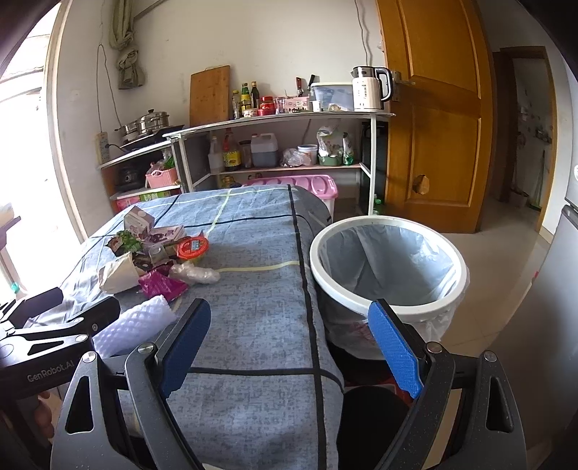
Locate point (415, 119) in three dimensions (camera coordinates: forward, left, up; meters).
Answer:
(0.930, -0.699, 0.675)

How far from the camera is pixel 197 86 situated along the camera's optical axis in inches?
46.47

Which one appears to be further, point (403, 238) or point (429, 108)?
point (429, 108)

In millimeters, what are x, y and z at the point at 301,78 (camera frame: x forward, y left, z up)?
(1151, -87, 1069)

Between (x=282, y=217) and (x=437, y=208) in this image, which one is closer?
(x=282, y=217)

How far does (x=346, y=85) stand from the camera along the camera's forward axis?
962 millimetres

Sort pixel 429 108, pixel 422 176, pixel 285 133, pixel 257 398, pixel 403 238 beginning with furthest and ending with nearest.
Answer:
1. pixel 285 133
2. pixel 422 176
3. pixel 429 108
4. pixel 403 238
5. pixel 257 398

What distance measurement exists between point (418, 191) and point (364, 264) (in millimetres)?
1019

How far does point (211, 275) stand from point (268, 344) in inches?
4.69

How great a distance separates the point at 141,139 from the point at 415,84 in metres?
1.572

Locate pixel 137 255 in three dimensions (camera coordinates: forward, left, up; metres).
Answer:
(0.313, 0.253, -0.021)

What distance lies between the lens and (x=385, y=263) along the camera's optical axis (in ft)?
1.344

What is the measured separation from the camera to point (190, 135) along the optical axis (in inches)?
43.74

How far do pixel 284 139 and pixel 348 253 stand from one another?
1.195m

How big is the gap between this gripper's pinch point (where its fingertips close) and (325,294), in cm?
14.5

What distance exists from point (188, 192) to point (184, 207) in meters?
0.758

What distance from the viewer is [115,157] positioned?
1169mm

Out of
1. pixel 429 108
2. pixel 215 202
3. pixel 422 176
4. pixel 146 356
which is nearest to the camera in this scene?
pixel 146 356

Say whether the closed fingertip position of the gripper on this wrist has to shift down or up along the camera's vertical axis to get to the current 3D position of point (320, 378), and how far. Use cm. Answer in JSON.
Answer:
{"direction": "down", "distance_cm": 8.0}

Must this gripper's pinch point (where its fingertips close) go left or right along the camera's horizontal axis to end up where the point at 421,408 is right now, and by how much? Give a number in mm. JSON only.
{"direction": "right", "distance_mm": 36}

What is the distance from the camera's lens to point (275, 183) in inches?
50.26

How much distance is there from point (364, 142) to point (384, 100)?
451 mm

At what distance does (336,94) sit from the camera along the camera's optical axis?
1020 millimetres

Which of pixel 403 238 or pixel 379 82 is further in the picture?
pixel 379 82

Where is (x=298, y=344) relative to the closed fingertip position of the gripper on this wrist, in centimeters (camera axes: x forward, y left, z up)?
(6.4, -0.9, -5.8)

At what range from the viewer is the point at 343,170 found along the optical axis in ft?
4.555

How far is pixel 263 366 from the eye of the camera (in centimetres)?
17.5
